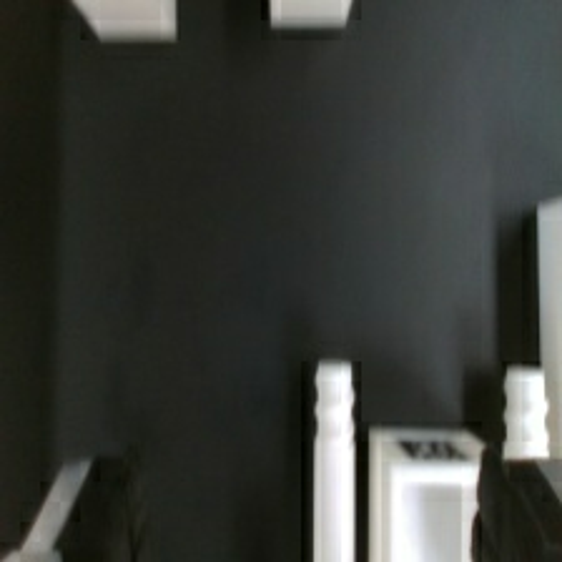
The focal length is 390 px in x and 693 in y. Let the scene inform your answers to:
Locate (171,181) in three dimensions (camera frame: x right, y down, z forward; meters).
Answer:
(-0.046, -0.022, 0.161)

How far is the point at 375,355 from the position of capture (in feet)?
0.525

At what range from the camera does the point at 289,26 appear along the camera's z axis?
162 mm

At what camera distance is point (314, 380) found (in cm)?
15.8

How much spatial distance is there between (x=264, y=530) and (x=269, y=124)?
0.092 meters

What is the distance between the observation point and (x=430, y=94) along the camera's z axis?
16.5 centimetres

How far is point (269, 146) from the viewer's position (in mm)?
163

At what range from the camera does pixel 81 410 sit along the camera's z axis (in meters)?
0.156

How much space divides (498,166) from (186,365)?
13.5cm

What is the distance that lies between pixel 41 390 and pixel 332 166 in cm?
12.6

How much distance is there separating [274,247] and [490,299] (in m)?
0.089

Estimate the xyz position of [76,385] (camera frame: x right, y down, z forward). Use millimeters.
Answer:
(-82, 24, 156)

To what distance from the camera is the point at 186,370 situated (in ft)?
0.517

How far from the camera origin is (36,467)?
0.506 ft

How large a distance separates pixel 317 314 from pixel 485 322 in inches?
2.70

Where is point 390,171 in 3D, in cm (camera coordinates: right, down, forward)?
(4.3, -2.4, 16.4)

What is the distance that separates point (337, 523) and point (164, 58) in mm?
122

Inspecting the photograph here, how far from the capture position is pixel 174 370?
0.158 meters
